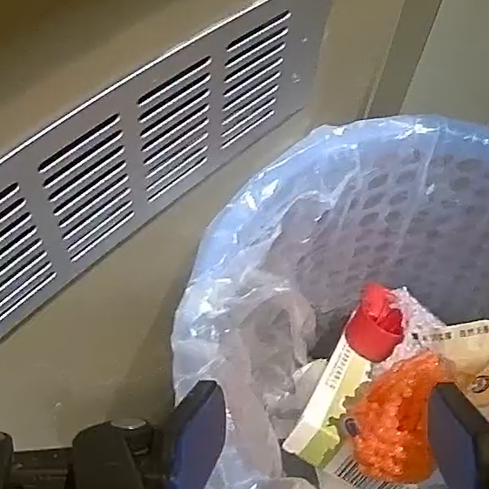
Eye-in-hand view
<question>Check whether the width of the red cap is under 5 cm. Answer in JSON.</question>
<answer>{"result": true}</answer>
